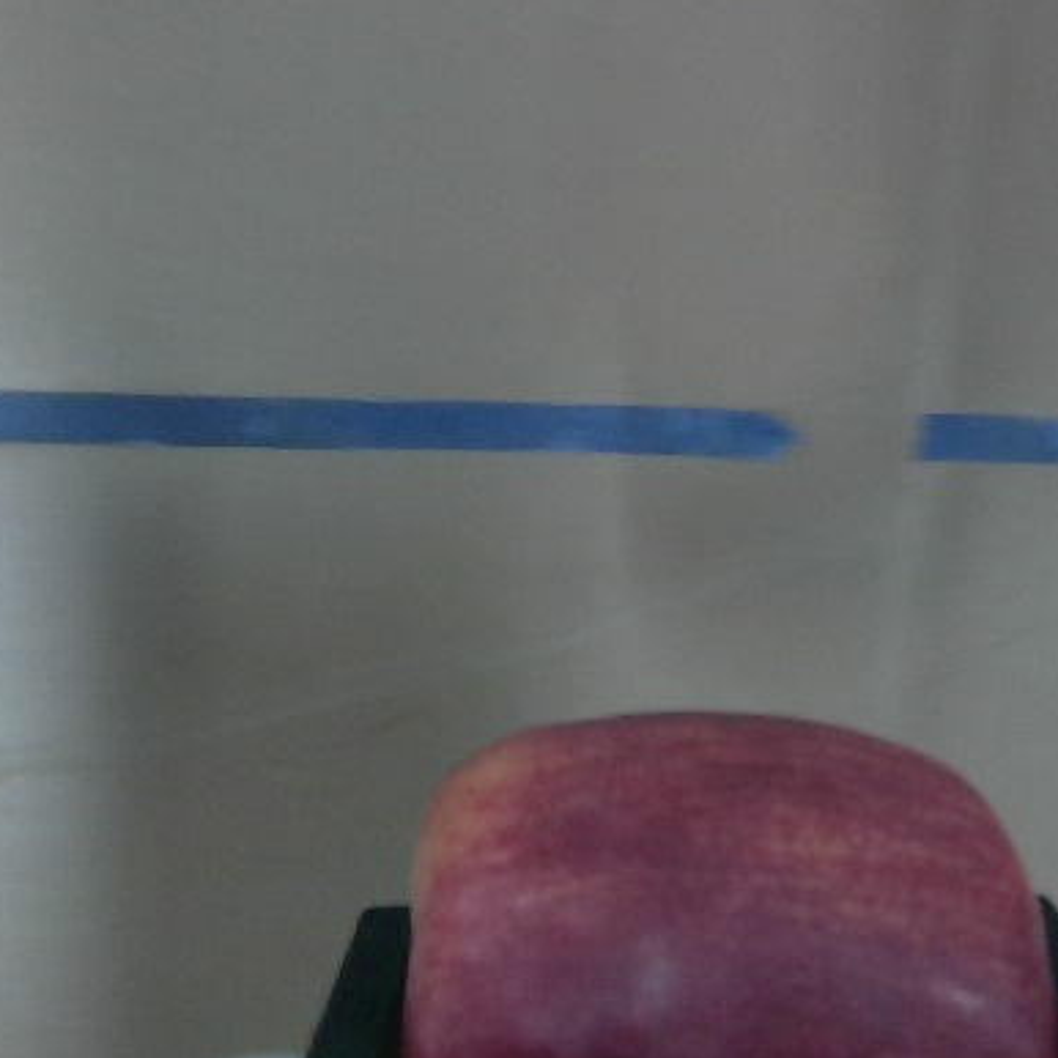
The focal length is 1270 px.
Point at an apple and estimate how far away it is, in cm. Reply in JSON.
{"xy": [708, 933], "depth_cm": 12.9}
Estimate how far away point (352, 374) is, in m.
0.243
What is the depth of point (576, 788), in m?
0.142
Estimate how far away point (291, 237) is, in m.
0.237
